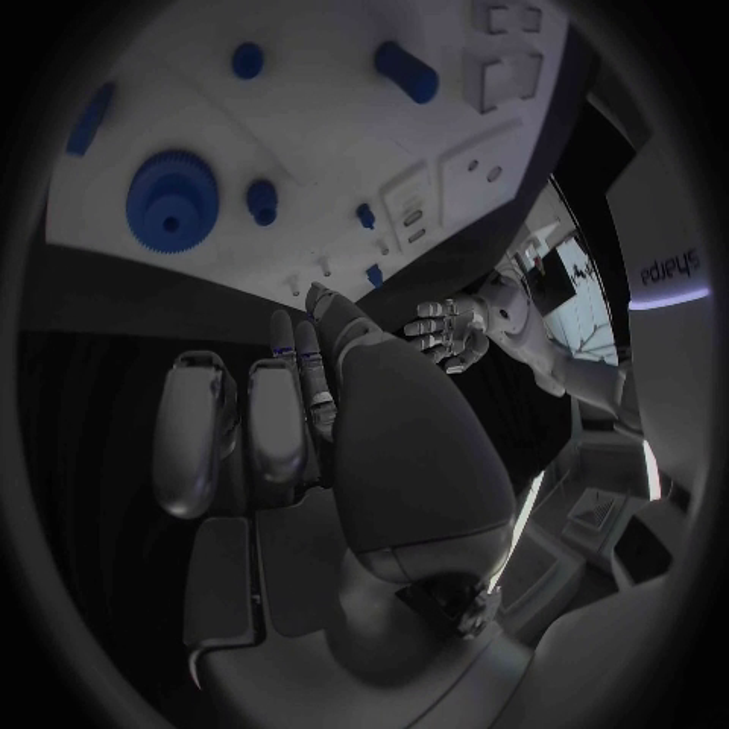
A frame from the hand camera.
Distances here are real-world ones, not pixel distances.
**Question:** Judging from the image, how far is point (380, 148) from point (292, 239)?
**Answer:** I get 4.0 in.

**Question:** Judging from the image, how far is point (424, 296) from point (237, 192)?
**Answer:** I get 19.2 in.

**Question:** Judging from the image, how far is point (254, 248) from point (286, 306)?
**Answer:** I get 4.3 in.

**Question:** Can you see whether point (237, 192) or point (292, 239) is farther from the camera?
**Answer:** That's point (292, 239).

